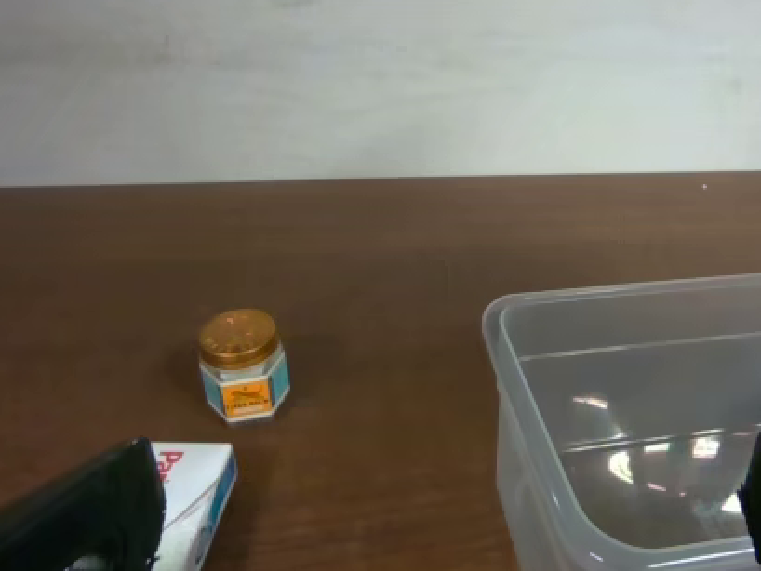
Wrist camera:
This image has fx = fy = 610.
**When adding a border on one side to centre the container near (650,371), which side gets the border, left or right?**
Right.

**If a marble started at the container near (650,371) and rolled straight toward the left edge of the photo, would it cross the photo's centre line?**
Yes.

